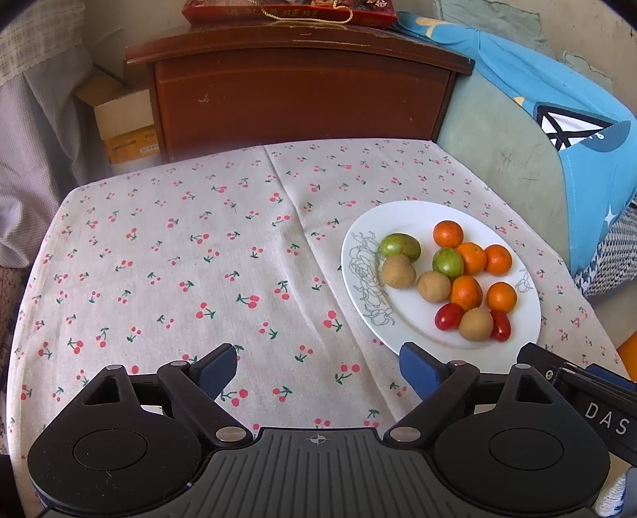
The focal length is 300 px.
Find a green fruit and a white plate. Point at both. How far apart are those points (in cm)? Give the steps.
Green fruit: pixel (397, 243), depth ≈ 24.6 cm
White plate: pixel (399, 317), depth ≈ 22.4 cm
Offset in the image plane ≈ 6.0 cm
Depth offset = 24.6 - 22.4 = 2.2 cm
Distance = sqrt(offset in the image plane^2 + depth offset^2) = sqrt(6.0^2 + 2.2^2) = 6.4 cm
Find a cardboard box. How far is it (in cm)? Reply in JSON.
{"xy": [122, 112], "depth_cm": 37.3}
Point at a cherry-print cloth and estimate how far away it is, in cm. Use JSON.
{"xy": [155, 267], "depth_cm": 23.7}
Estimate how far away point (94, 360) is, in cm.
17.6
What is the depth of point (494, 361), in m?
0.200
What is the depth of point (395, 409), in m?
0.184
